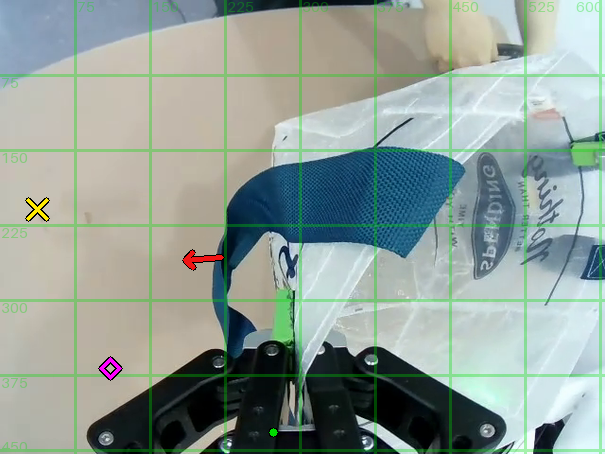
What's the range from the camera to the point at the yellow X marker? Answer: 29.9 cm
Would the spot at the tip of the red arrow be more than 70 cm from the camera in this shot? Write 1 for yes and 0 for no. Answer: 0
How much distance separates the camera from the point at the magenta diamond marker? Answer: 32.7 cm
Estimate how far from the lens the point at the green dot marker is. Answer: 7.3 cm
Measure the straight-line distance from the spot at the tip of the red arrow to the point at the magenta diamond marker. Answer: 15.4 cm
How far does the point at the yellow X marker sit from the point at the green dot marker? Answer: 36.4 cm
